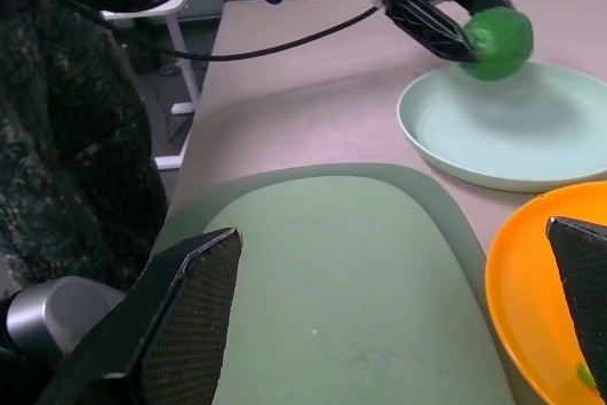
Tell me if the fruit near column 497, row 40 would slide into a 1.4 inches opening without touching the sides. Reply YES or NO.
NO
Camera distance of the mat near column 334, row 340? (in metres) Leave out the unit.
0.240
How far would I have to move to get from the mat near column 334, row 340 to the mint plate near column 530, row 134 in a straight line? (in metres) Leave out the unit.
0.244
